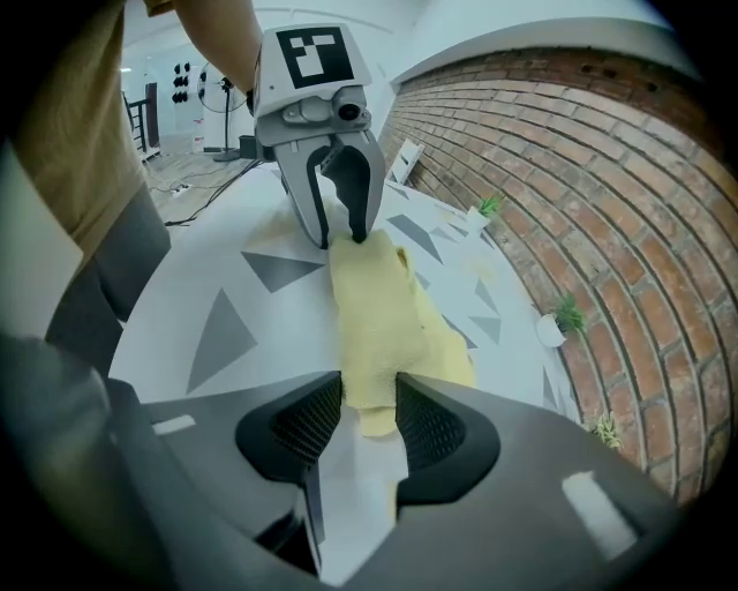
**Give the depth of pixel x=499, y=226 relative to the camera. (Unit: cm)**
41 cm

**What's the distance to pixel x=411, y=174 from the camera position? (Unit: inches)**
38 in

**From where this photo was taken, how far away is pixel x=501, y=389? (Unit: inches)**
6 in

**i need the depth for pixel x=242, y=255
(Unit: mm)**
139 mm

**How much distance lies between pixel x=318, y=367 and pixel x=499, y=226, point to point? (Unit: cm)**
55 cm

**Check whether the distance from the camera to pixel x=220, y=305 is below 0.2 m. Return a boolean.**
true

